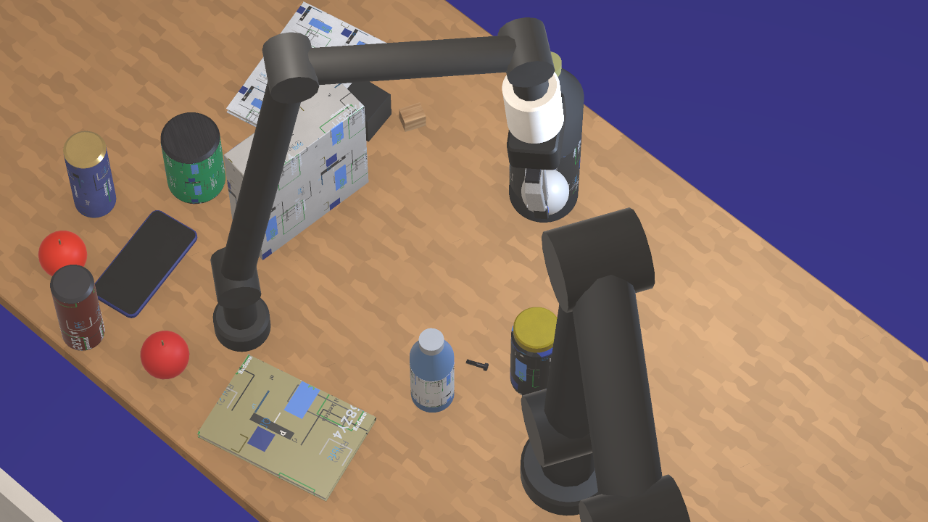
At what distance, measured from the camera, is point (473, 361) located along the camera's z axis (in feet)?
12.850

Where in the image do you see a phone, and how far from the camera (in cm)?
[144, 263], 398.0 cm

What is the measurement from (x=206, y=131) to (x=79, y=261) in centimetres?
22.5

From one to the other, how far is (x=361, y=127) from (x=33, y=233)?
1.462ft

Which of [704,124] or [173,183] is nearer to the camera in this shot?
[173,183]

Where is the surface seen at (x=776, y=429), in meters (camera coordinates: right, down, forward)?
(0.381, 0.205, 3.879)

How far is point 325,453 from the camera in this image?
12.644ft

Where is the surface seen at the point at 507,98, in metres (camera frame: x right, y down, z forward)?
(0.048, -0.182, 3.571)

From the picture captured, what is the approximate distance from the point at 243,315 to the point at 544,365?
0.373 metres

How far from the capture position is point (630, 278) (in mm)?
3249

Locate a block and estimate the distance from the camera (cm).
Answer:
(412, 117), 406.4 cm

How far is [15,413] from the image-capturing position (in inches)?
187.36

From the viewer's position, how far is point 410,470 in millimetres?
3854

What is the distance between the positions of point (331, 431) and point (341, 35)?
56.7 centimetres

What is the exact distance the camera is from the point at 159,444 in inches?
186.38

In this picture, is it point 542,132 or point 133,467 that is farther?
point 133,467

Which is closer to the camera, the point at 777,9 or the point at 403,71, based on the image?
the point at 403,71

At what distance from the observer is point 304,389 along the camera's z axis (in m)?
3.895

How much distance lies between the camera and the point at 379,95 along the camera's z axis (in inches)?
159.34
